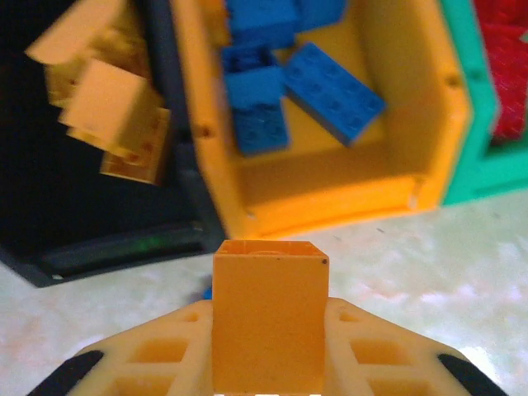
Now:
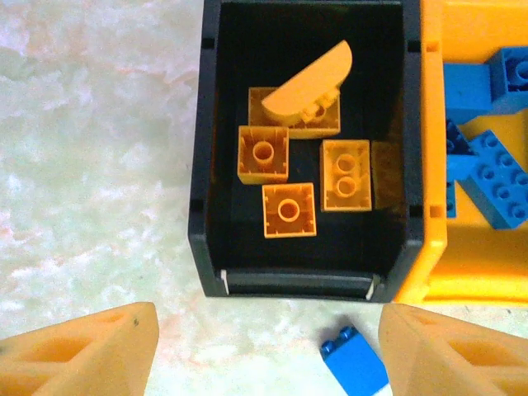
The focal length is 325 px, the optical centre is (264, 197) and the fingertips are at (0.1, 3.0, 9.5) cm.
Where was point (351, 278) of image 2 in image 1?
[171, 231]
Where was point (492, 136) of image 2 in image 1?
[313, 48]
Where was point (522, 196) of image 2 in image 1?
[356, 104]
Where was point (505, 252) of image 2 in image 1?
[363, 168]
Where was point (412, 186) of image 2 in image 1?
[177, 110]
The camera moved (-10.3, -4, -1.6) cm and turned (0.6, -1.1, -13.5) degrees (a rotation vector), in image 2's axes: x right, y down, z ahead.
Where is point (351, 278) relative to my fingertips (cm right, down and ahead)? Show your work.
Match in image 1: (171, 231)
Lens distortion: small
Corrected for the turn = (171, 231) rotated by (-0.6, 1.1, 13.5) degrees = (172, 212)
Parallax in x = 172 − 351 = -179 px
Pixels from centre = 172 − 264 = -92 px
Depth = (focal length × move right − pixels from centre × move ahead) / parallax = (325 × (-10.3) − (-92) × (-1.6)) / (-179) = (-3347.5 − 147.2) / (-179) = -3494.7 / (-179) = 19.5 cm
Right of the camera = (x − centre x) × depth / focal length = (351 − 264) × 19.5 / 325 = 5.2 cm
Down from the camera = (y − centre y) × depth / focal length = (278 − 197) × 19.5 / 325 = 4.9 cm
From the fingertips = (right, down, depth) − fingertips = (5.2, 4.9, 19.5) − (0.1, 3.0, 9.5) = (5.1, 1.9, 10.0) cm
Is that point where the fingertips would close? no
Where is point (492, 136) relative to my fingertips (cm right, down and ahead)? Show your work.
Match in image 1: (313, 48)
Lens distortion: small
Corrected for the turn = (313, 48) rotated by (-0.6, 1.1, 13.5) degrees = (352, 68)
Parallax in x = 352 − 492 = -140 px
Pixels from centre = 352 − 264 = 88 px
Depth = (focal length × move right − pixels from centre × move ahead) / parallax = (325 × (-10.3) − 88 × (-1.6)) / (-140) = (-3347.5 − (-140.8)) / (-140) = -3206.7 / (-140) = 22.9 cm
Right of the camera ≈ 16.3 cm
Down from the camera ≈ -4.4 cm
From the fingertips = (right, down, depth) − fingertips = (16.3, -4.4, 22.9) − (0.1, 3.0, 9.5) = (16.2, -7.4, 13.4) cm
Is that point where the fingertips would close? no
